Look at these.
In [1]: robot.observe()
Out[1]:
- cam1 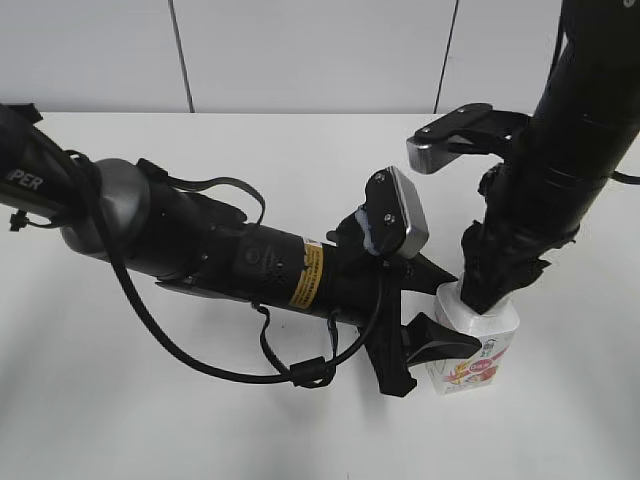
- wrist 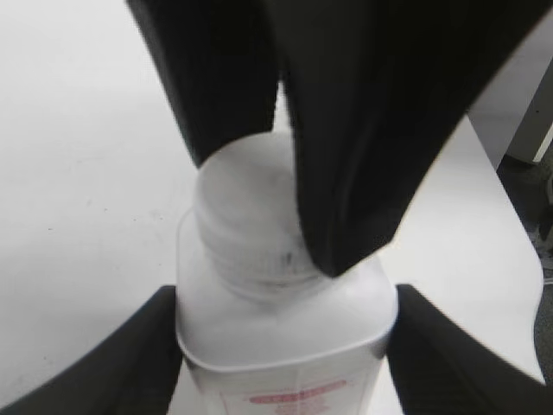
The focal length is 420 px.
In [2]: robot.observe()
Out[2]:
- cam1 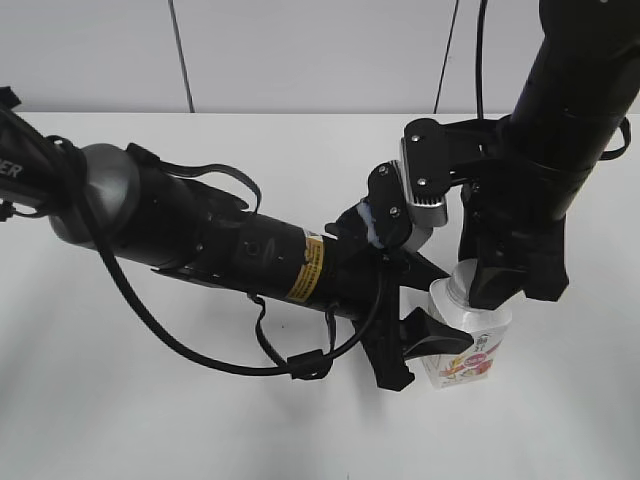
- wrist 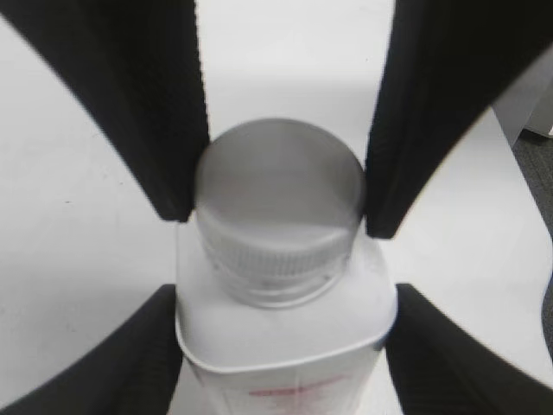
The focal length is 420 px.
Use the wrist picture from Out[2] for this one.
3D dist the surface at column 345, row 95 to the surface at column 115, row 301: 6.9 inches.
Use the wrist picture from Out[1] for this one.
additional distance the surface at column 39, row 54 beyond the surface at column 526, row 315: 5.9 inches.
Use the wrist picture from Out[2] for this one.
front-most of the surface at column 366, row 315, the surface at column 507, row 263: The surface at column 366, row 315.
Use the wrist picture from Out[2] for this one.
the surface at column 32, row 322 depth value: 6.9 inches.
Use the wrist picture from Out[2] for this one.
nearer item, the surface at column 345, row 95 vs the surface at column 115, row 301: The surface at column 115, row 301.
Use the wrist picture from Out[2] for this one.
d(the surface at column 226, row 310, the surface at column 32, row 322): 4.7 inches.
